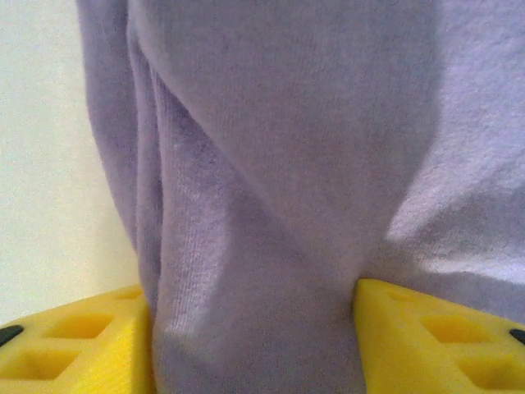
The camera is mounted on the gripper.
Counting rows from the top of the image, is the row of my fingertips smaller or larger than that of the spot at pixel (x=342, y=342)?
The row number is smaller for the fingertips.
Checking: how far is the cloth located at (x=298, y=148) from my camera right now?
3.0 inches from the camera.
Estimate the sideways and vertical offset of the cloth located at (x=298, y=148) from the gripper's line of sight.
0.3 inches to the right and 1.8 inches up in the gripper's own frame.
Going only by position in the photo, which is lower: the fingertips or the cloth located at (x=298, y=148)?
The fingertips are lower in the photo.
